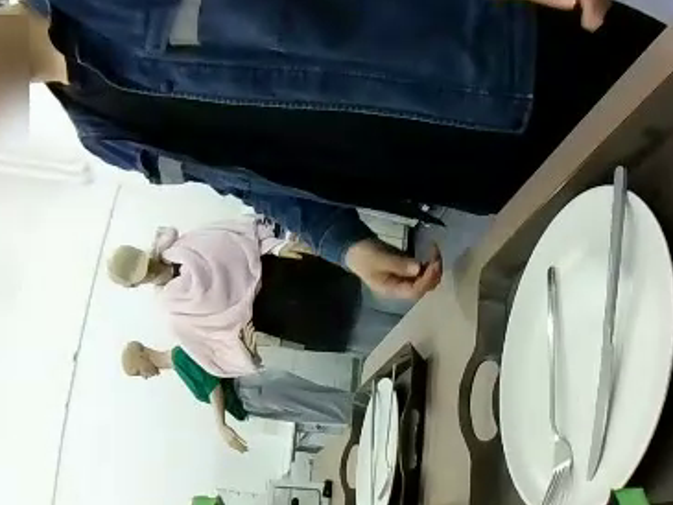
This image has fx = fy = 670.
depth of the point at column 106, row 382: 445.5 centimeters
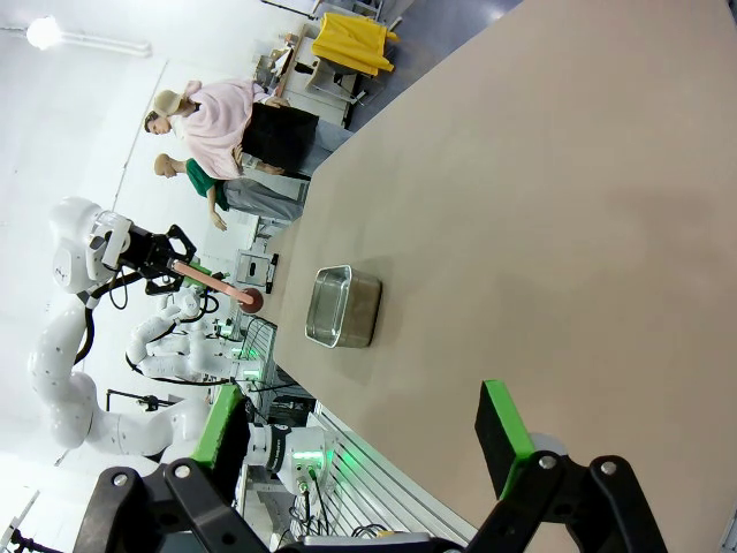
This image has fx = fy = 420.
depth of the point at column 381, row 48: 294.5 centimeters
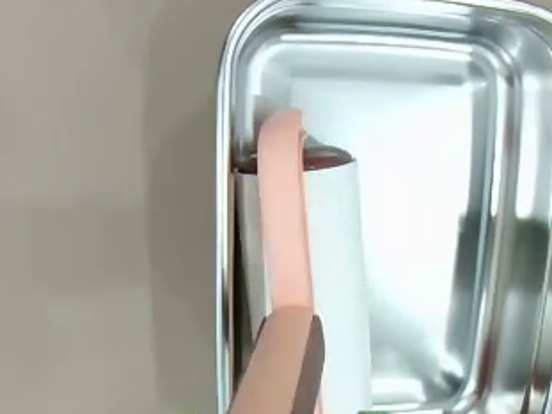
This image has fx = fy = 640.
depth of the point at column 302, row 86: 24.7 centimeters
